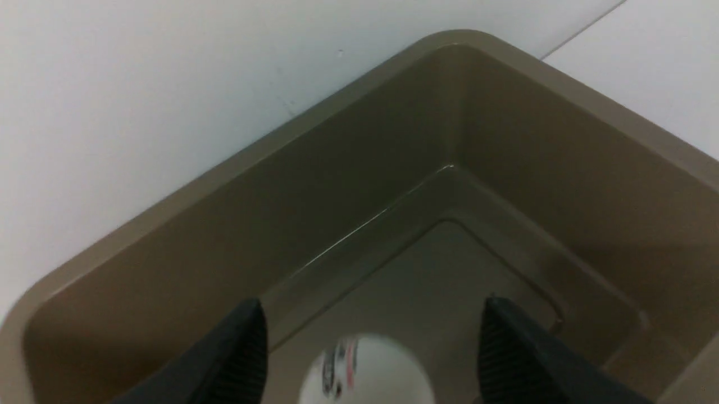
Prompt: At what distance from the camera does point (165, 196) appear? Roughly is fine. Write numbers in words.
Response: Two hundred eighty-four millimetres

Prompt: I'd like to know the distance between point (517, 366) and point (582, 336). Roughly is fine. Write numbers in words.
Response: Two hundred thirty-four millimetres

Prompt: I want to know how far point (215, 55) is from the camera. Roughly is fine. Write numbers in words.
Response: Two hundred fifty-two millimetres

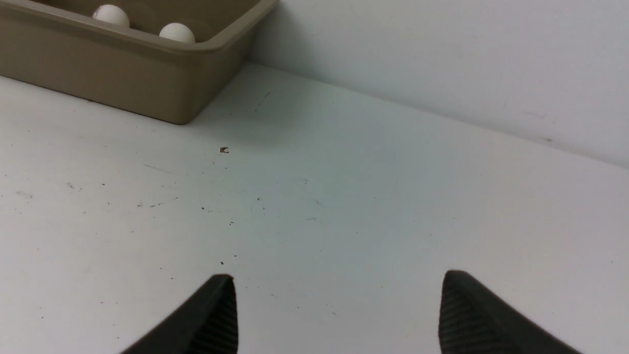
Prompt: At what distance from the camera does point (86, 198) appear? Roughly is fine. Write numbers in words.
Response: Three hundred forty-six millimetres

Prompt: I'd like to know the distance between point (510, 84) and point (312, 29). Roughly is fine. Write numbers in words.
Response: Two hundred forty-eight millimetres

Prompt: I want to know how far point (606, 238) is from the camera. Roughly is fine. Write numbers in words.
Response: Four hundred forty-one millimetres

